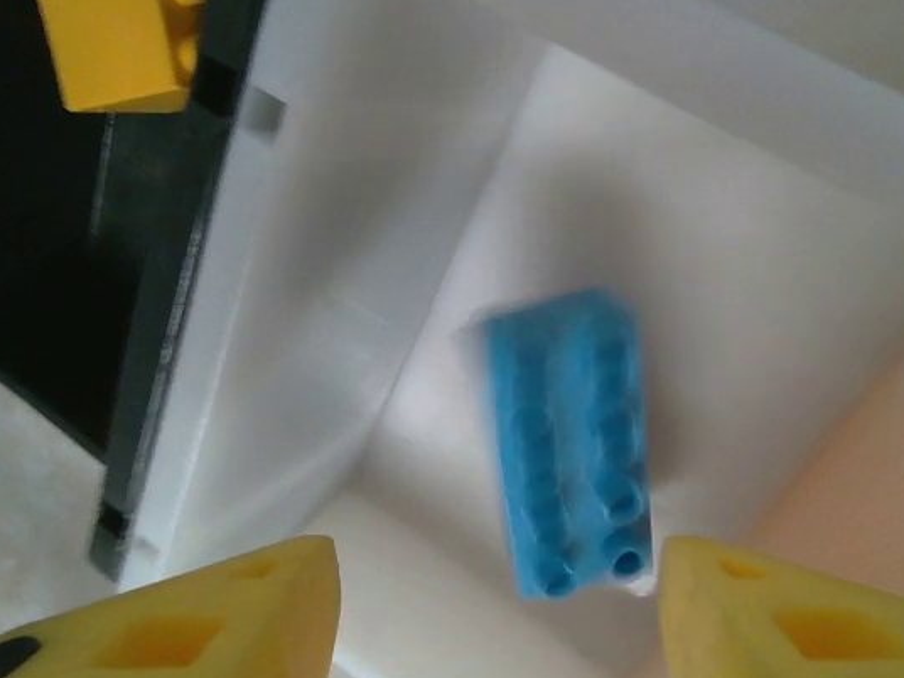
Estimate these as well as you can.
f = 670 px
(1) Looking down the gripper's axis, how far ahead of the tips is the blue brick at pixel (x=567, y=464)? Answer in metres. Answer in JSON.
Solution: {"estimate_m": 0.038}
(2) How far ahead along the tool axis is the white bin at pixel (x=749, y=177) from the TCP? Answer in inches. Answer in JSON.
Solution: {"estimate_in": 2.7}
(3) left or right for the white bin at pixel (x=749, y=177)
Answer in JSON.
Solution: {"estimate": "right"}
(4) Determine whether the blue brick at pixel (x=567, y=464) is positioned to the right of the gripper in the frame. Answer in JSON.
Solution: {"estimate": true}
